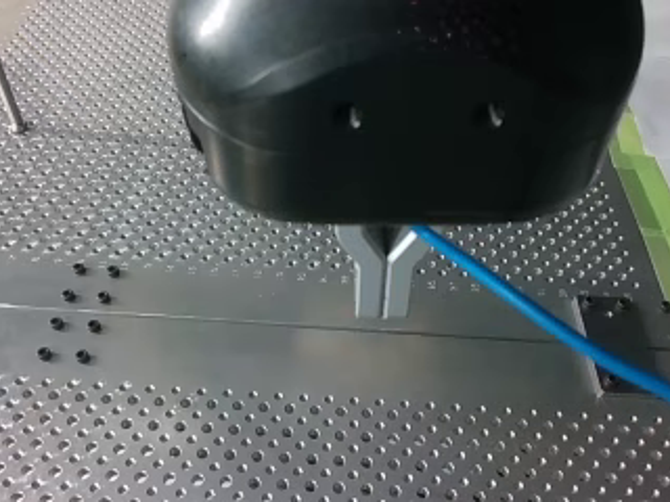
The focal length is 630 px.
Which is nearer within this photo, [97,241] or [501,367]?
[501,367]

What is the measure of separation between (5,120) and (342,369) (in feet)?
1.574

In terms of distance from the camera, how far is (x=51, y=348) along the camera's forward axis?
1.681 feet

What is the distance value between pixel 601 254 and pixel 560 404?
0.602 ft

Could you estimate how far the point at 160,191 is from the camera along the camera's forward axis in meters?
0.644

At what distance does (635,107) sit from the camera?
0.793 m

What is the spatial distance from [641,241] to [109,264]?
50.9 cm

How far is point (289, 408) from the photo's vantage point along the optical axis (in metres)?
0.491

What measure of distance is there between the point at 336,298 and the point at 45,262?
0.263 meters

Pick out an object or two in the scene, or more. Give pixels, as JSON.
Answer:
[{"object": "blue cable", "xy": [555, 325]}]

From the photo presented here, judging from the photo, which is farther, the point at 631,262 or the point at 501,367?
the point at 631,262

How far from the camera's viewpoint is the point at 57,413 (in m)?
0.475

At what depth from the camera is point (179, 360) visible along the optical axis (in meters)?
0.511

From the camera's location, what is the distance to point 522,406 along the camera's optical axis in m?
0.499

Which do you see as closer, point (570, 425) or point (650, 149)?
point (570, 425)

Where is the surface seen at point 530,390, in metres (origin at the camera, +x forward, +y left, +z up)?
(0.510, -0.158, -0.112)

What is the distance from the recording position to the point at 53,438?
462 mm

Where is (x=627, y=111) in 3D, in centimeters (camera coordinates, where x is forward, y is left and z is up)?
(77.8, -35.3, 16.8)
